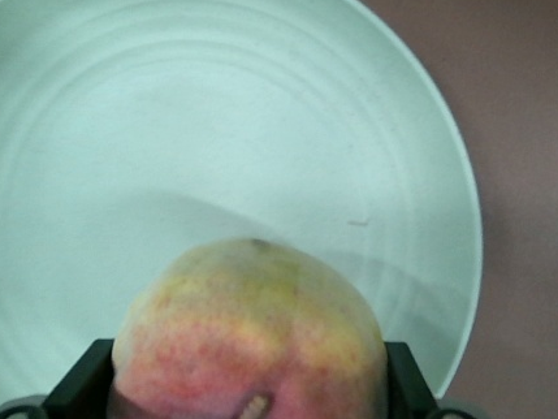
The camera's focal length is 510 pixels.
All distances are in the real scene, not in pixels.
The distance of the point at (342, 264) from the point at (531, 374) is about 90 mm.
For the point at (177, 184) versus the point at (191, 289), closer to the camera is the point at (191, 289).
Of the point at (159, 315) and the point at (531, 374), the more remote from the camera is the point at (531, 374).
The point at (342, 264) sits 209 mm from the camera.
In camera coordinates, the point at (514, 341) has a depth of 208 mm.
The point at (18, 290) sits 219 mm from the camera.
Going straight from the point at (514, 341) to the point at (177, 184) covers 153 mm.
